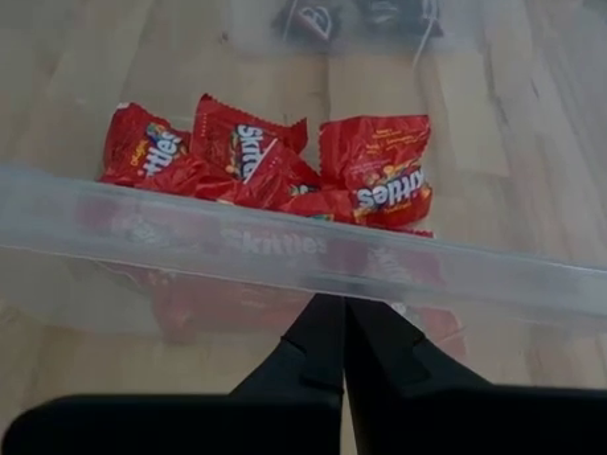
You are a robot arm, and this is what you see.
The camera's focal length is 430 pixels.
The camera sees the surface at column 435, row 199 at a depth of 29.0 cm.
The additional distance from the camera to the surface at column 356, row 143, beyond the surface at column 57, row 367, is 5.0 cm.
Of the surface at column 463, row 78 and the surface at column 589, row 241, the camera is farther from the surface at column 463, row 78.
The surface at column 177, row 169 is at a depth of 22.7 cm.
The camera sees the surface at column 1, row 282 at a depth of 20.1 cm.
